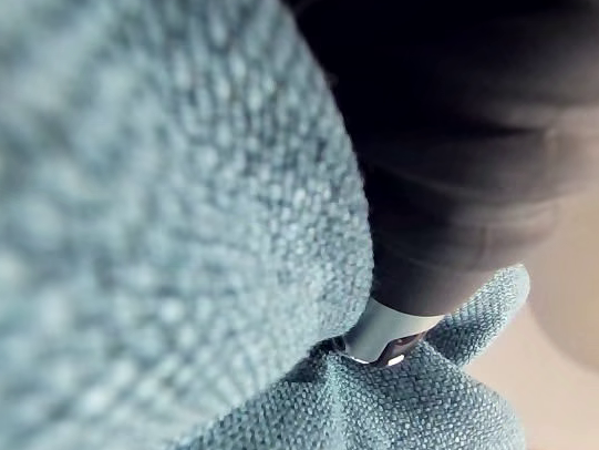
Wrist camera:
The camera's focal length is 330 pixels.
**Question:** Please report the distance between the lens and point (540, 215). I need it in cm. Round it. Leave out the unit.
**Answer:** 8

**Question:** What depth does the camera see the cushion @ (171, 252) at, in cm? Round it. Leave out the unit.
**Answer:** 6

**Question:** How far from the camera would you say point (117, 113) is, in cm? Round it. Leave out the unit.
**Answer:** 5

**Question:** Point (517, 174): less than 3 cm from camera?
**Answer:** No

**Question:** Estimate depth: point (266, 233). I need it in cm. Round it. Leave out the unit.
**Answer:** 8

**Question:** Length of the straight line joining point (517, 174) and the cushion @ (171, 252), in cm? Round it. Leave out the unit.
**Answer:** 7

